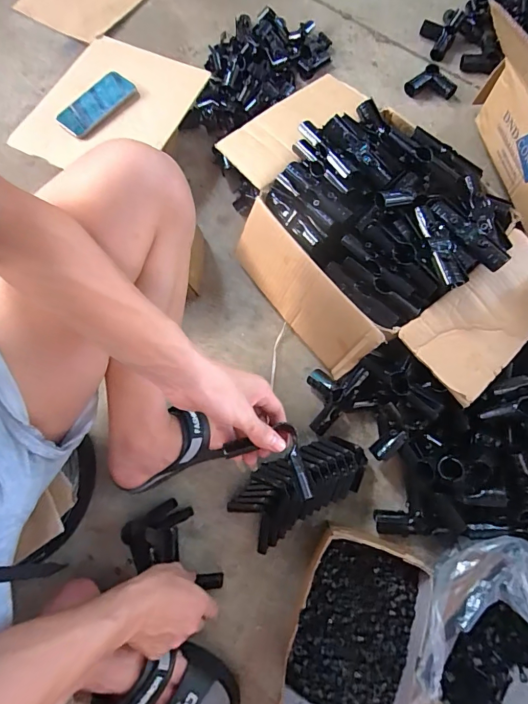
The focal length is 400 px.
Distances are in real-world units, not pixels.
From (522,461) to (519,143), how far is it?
0.521 meters

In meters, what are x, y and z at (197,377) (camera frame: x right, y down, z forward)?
(-0.061, 0.020, 0.394)

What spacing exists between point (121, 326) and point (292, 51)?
798mm

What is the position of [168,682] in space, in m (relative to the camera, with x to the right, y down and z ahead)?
(-0.114, 0.408, 0.581)

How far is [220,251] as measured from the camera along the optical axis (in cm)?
76.2

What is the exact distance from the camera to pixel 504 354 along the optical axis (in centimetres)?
55.9

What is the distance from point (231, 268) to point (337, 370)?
27.7 centimetres

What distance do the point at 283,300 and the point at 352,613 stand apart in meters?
0.454

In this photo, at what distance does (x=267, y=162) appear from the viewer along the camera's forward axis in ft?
2.047

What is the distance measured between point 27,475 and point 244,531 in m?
0.311

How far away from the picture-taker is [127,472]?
599 mm

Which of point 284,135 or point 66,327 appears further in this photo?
point 284,135

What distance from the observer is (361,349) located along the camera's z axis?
1.944 ft

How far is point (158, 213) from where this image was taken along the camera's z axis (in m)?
0.425

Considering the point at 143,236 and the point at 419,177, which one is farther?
the point at 419,177

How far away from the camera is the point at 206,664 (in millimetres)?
604

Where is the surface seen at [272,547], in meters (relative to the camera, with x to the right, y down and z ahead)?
(0.017, 0.284, 0.643)

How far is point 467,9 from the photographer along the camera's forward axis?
0.763 metres

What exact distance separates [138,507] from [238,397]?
365mm

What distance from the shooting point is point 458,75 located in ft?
2.582

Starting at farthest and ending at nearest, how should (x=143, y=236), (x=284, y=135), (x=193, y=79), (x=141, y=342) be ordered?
(x=193, y=79) → (x=284, y=135) → (x=143, y=236) → (x=141, y=342)

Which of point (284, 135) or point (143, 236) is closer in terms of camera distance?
point (143, 236)

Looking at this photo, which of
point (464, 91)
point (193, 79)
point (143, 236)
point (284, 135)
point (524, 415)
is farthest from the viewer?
point (464, 91)
